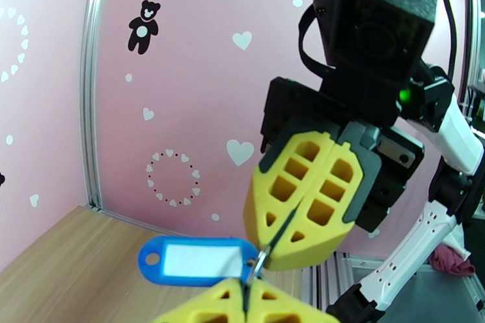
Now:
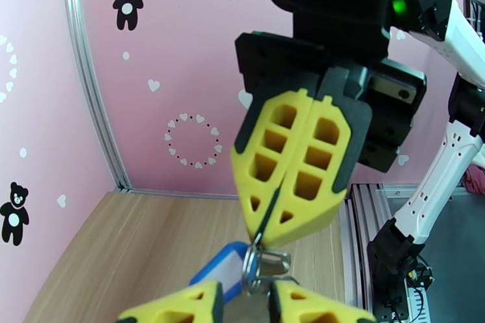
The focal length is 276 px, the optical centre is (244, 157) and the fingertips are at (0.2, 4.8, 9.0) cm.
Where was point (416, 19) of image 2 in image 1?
[418, 109]
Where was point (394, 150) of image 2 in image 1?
[385, 210]
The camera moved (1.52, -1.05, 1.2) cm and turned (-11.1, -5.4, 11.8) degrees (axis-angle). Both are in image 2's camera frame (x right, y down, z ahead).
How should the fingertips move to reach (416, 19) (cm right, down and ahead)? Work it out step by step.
In image 1: (418, 109)
Lens distortion: too large to triangulate
Estimated depth ≈ 15.7 cm
Right of the camera ≈ 13.4 cm
Down from the camera ≈ -10.7 cm
Offset = (right, down, depth) − fingertips = (13.4, -10.7, 15.7) − (0.2, 4.8, 9.0) = (13.2, -15.5, 6.7) cm
Is that point where the fingertips would close? no
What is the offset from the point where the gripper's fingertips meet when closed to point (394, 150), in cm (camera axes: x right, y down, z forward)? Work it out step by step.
In image 1: (385, 210)
Lens distortion: too large to triangulate
Estimated depth ≈ 14.2 cm
Right of the camera ≈ 8.7 cm
Down from the camera ≈ -0.4 cm
Offset = (right, down, depth) − fingertips = (8.7, -0.4, 14.2) − (0.2, 4.8, 9.0) = (8.5, -5.2, 5.2) cm
Is that point where the fingertips would close? no
